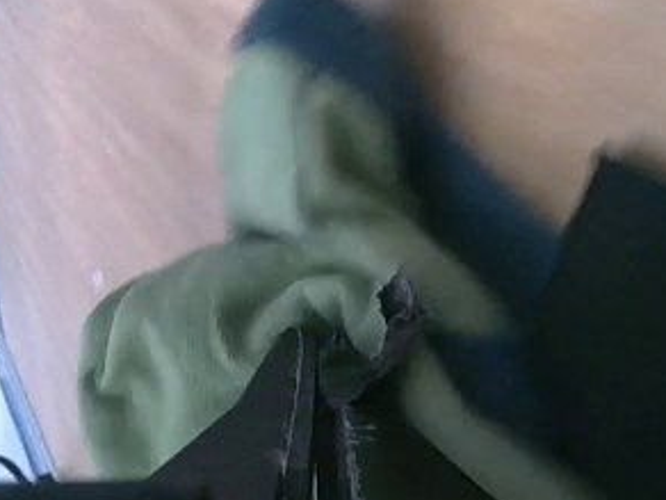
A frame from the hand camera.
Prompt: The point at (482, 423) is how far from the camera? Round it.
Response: 12 centimeters.

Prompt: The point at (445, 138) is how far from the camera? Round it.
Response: 13 centimeters.

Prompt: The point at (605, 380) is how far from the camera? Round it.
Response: 11 centimeters.

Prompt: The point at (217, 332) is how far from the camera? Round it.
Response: 15 centimeters.

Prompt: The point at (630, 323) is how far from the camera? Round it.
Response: 11 centimeters.

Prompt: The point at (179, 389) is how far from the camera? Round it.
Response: 16 centimeters.

